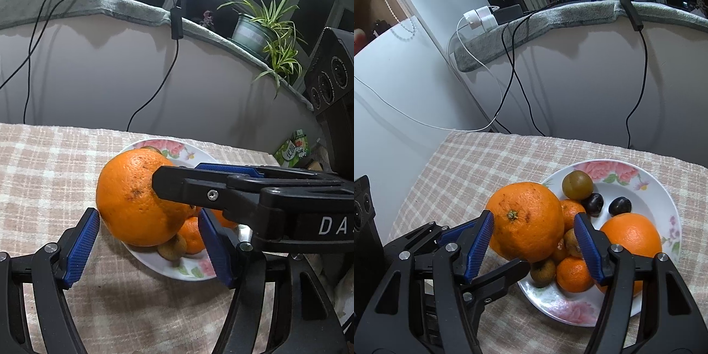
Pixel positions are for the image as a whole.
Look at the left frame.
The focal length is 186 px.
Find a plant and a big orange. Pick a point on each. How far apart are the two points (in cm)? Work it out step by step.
Plant: at (271, 34), depth ~ 34.3 cm
Big orange: at (136, 200), depth ~ 10.8 cm
Gap in the image plane ~ 51.6 cm
Depth gap = 34.3 - 10.8 = 23.5 cm
Total distance = sqrt(gap in the image plane**2 + depth gap**2) = sqrt(51.6**2 + 23.5**2) = 56.7 cm
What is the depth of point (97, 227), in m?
0.113
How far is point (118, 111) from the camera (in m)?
0.424
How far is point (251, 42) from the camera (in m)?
0.392
